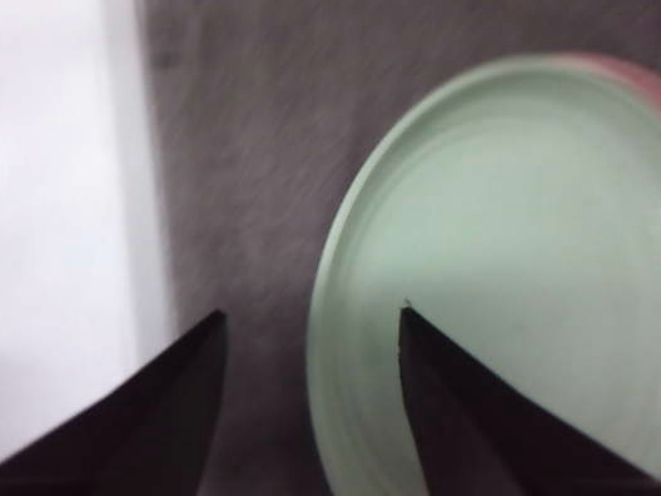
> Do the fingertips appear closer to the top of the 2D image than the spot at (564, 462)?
Yes.
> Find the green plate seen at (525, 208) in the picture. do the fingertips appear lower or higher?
Lower.
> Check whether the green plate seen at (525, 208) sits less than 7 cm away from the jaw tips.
No.
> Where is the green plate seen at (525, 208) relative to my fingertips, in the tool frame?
Right 9.1 cm, then down 2.2 cm, then forward 12.0 cm.
